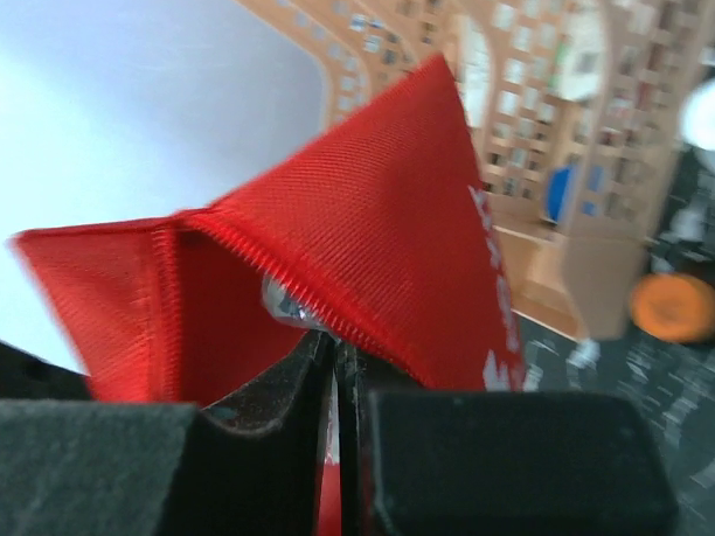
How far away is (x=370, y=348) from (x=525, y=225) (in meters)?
0.252

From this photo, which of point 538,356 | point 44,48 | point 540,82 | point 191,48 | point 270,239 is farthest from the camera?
point 191,48

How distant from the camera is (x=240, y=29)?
536 mm

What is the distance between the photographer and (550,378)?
14.11 inches

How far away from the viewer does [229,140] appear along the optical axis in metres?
0.569

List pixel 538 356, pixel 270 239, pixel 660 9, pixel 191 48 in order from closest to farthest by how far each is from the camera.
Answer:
pixel 270 239 → pixel 660 9 → pixel 538 356 → pixel 191 48

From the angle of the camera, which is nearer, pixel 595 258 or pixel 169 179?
pixel 595 258

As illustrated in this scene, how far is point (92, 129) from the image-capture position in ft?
1.637

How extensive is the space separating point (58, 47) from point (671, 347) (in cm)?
59.6

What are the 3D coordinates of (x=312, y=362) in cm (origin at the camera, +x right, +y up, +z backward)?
(-1.0, -2.1, -10.1)

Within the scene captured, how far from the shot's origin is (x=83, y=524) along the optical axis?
2.8 centimetres

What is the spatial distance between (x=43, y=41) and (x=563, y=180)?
1.652 ft

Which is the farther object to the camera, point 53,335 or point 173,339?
point 53,335

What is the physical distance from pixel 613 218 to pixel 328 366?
231 millimetres

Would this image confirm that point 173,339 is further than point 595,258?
No

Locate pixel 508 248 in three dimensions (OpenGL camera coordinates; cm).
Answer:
(11.6, 1.5, -35.1)

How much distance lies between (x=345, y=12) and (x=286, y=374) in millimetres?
391

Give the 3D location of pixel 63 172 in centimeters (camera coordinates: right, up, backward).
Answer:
(-31.9, 10.4, -49.9)

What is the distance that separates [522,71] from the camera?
309mm

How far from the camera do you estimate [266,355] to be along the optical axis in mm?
131

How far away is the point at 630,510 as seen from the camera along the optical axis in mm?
29

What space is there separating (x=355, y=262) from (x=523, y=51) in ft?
0.898

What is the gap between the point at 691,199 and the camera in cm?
27.5
